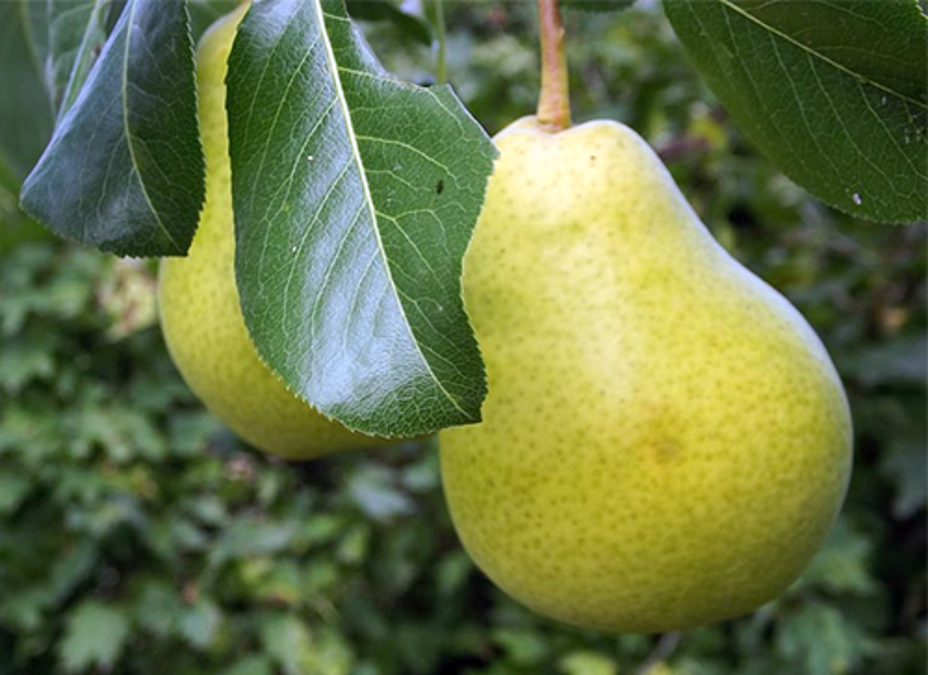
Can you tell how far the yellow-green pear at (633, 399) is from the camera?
28.8 centimetres
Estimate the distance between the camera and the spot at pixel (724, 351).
29.7 centimetres
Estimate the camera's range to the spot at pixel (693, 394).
29.1 centimetres
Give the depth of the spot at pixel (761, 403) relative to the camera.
29.7 centimetres
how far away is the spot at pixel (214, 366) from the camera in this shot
31.8 centimetres
